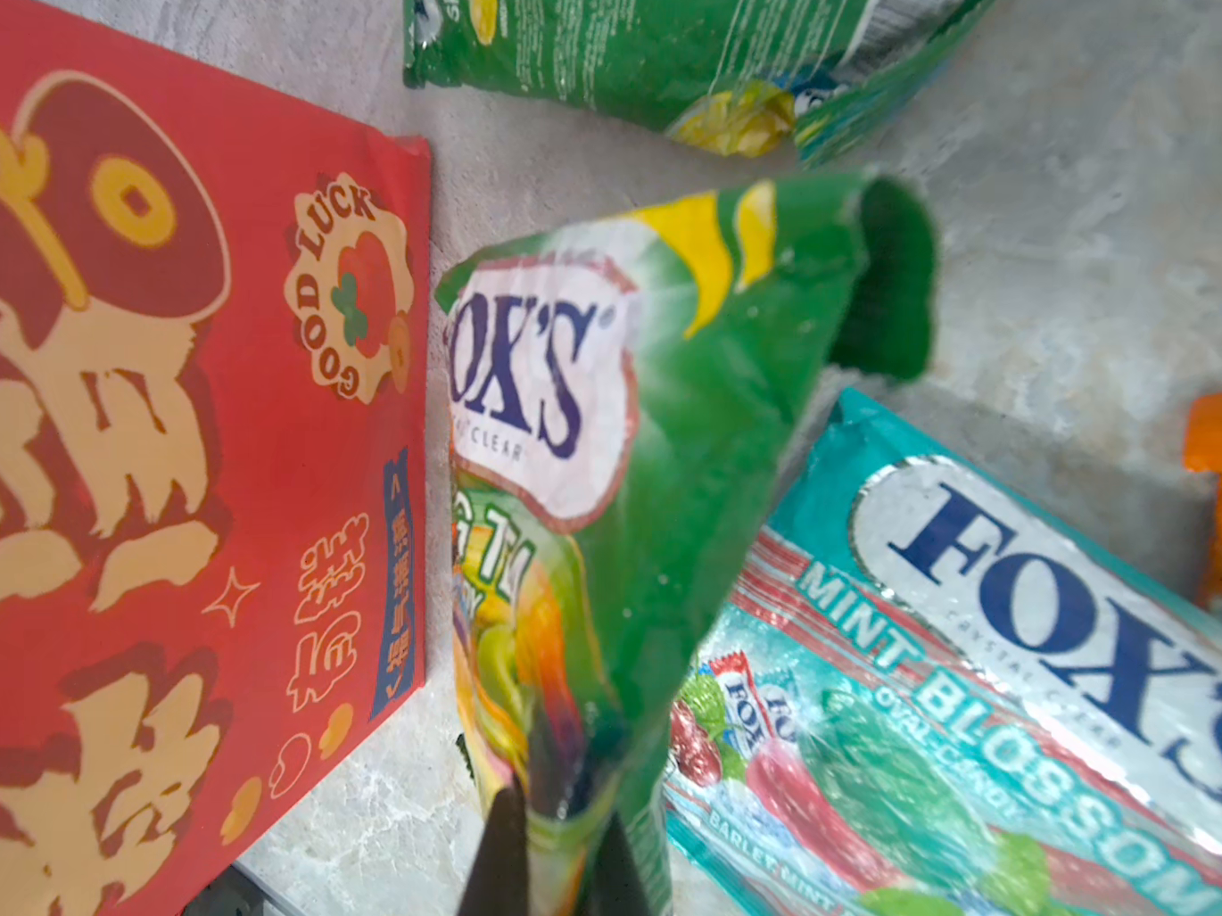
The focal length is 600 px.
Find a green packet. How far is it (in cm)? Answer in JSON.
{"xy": [747, 47], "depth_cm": 12.9}
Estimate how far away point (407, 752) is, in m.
0.29
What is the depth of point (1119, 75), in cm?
12.9
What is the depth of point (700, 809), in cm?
20.0
